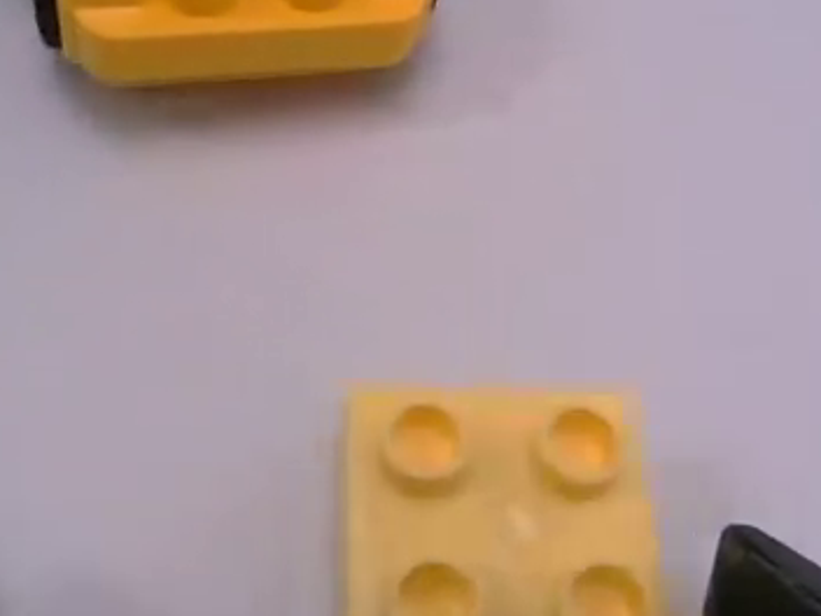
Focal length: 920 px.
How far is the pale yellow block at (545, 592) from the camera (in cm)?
9.1
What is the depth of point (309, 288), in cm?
13.1
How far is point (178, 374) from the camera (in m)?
0.123
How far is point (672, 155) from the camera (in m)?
0.149
